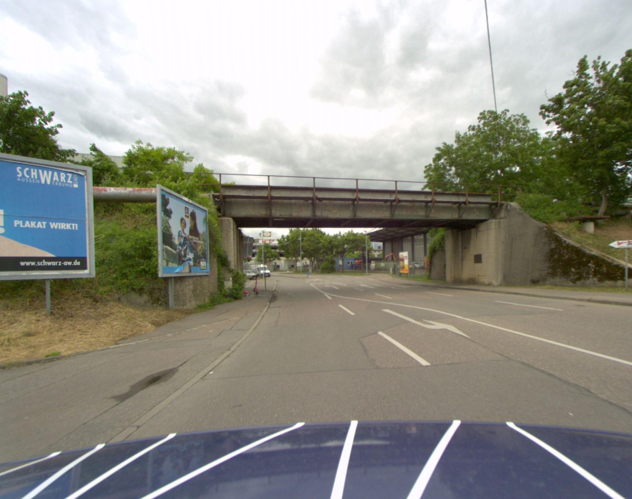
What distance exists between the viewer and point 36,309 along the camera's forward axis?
329 inches

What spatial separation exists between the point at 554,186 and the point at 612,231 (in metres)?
12.8

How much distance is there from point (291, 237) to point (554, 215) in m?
66.8

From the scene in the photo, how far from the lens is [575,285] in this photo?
1385cm

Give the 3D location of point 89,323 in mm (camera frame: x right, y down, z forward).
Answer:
(-5623, 1919, 8402)

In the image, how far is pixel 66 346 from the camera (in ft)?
23.5

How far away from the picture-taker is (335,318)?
10314 mm

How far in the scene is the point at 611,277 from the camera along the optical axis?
12.7 meters

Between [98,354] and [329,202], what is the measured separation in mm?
13230

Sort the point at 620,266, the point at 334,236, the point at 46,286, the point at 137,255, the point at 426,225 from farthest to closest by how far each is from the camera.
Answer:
the point at 334,236 > the point at 426,225 > the point at 620,266 > the point at 137,255 > the point at 46,286

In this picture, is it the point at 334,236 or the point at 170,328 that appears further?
the point at 334,236

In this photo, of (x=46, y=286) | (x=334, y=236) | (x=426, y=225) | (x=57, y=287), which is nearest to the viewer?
(x=46, y=286)

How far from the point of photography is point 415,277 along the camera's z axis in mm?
33399

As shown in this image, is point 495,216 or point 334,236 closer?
point 495,216

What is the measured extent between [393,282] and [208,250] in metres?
24.9

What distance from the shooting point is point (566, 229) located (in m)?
15.8

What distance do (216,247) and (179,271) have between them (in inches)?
104

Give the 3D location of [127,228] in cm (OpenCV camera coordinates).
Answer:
(-725, -78, 1311)

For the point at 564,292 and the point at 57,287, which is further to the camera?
the point at 564,292

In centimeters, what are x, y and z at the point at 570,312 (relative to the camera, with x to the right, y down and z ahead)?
(880, 216, 929)

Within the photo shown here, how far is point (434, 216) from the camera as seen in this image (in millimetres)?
19133

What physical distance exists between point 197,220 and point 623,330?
1403 centimetres

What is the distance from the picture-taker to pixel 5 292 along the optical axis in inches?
333
